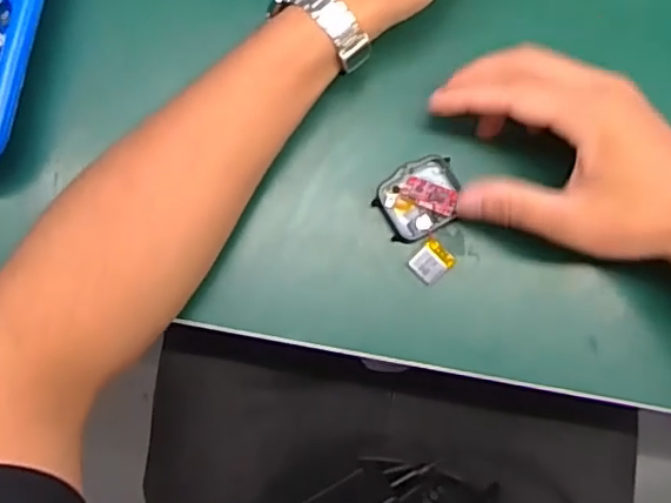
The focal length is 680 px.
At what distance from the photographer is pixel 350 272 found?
0.38 m

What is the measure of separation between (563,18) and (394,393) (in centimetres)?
36.6

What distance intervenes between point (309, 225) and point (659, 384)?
0.21 metres

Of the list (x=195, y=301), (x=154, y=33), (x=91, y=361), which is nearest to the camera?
(x=91, y=361)

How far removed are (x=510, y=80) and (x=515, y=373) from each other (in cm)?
15.8

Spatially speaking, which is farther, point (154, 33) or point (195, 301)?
point (154, 33)

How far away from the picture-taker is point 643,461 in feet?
3.64

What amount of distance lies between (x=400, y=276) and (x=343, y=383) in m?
0.27

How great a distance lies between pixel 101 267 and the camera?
0.31m

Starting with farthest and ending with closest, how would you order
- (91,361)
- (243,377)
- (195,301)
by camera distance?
(243,377) → (195,301) → (91,361)

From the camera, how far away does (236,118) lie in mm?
332

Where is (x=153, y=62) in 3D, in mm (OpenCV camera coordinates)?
(-114, -118, 423)

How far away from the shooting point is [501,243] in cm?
38.6

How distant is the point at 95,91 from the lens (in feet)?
1.34

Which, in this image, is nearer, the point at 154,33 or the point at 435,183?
the point at 435,183

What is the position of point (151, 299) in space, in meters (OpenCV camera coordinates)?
(-0.092, 0.024, 0.337)

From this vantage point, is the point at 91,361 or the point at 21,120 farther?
the point at 21,120

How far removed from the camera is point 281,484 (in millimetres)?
567

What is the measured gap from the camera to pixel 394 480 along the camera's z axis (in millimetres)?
484

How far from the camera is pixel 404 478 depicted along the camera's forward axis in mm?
486

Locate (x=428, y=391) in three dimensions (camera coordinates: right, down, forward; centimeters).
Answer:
(8.7, 13.1, 64.1)

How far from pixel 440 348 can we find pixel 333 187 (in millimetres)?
108

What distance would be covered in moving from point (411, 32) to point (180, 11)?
145 mm
